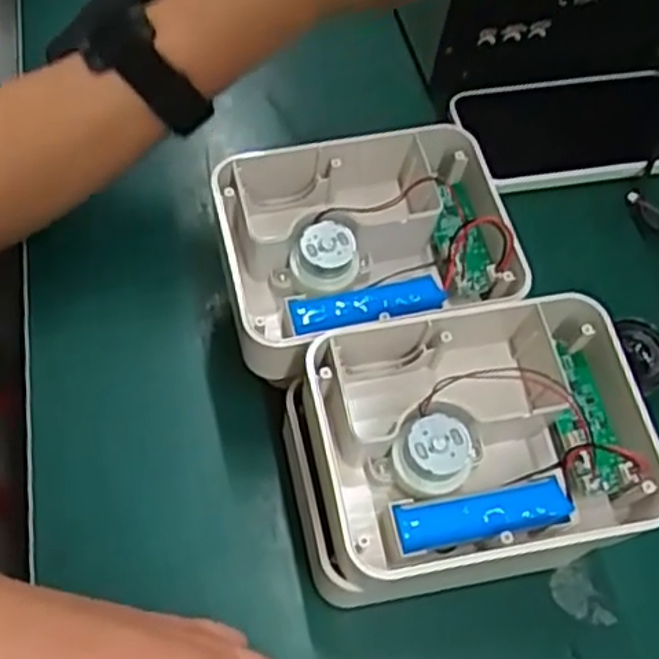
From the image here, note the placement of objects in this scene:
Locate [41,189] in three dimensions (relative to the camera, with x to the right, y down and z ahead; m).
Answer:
(-0.136, -0.066, 0.380)

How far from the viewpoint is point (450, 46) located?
0.492 metres

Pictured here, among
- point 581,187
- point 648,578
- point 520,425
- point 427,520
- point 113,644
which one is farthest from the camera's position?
point 648,578

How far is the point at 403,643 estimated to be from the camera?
357 mm

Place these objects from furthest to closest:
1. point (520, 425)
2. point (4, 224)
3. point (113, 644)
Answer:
1. point (4, 224)
2. point (520, 425)
3. point (113, 644)

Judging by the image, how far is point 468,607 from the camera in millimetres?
366

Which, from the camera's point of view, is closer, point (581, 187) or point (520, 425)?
point (520, 425)

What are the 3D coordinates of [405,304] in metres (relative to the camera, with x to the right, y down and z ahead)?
(0.032, -0.011, 0.355)

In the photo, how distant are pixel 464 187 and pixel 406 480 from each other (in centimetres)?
16.1

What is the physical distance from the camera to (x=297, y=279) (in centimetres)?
36.9

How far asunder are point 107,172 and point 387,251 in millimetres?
140

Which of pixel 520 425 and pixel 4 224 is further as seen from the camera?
pixel 4 224

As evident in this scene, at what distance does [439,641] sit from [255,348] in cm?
14.9

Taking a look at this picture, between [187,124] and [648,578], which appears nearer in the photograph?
[187,124]

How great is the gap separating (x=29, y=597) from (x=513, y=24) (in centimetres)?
40.6

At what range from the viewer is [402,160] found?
0.399m

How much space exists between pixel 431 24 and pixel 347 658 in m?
0.335

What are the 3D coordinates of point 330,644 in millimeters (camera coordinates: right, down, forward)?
(0, 136, 358)

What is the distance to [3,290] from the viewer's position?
549 mm

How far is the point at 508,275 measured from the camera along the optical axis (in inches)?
14.46

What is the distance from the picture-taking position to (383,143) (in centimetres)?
38.8

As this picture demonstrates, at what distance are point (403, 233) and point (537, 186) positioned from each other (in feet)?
0.482

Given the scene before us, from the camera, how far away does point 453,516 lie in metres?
0.315
